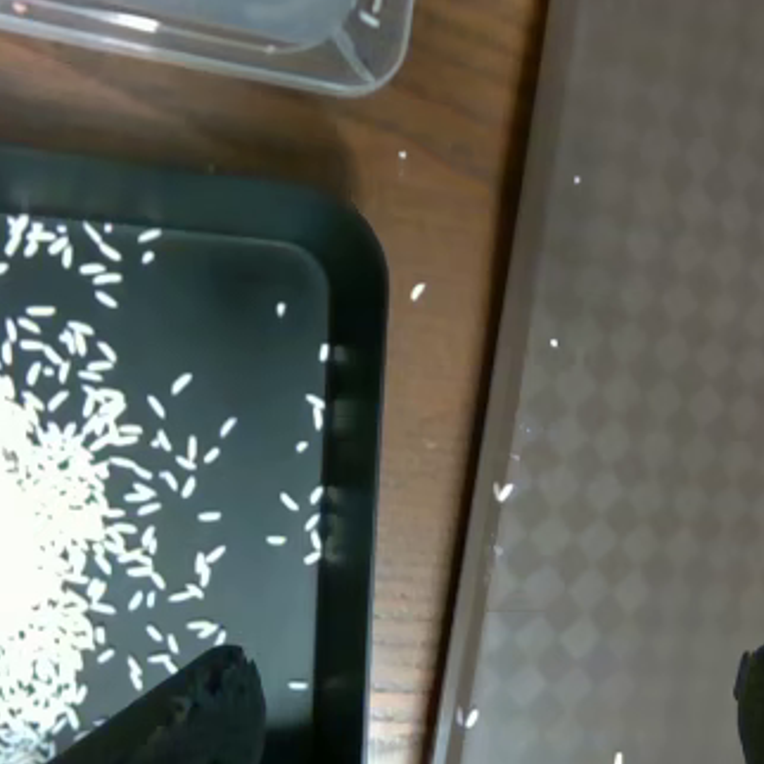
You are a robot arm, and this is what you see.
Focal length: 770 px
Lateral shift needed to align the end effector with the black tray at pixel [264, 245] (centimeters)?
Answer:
left: 6.7 cm
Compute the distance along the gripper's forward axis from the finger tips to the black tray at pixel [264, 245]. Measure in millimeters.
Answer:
155 mm
